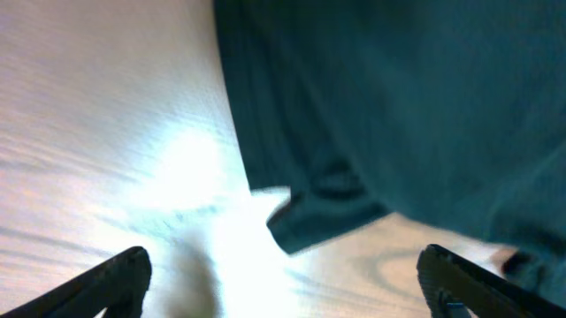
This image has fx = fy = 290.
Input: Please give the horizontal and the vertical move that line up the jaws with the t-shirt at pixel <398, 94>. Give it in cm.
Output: right 9.0 centimetres; up 1.9 centimetres
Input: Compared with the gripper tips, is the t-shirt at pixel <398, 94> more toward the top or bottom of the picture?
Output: top
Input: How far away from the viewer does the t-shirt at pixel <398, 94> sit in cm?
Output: 22.6 centimetres
